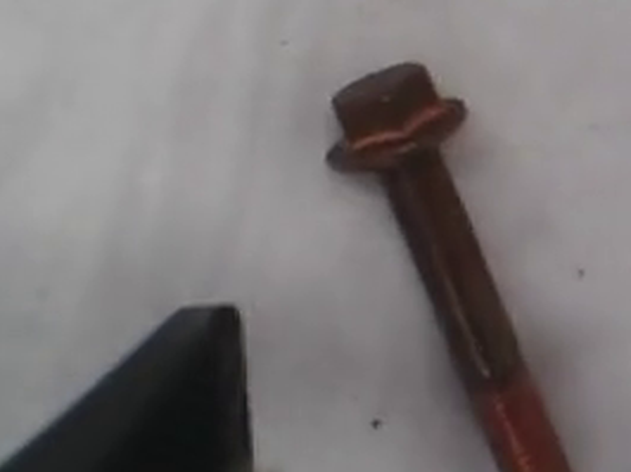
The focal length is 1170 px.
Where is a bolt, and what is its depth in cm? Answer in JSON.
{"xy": [392, 110], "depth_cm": 15.7}
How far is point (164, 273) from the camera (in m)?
0.157
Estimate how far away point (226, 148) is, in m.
0.159
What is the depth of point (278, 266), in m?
0.161
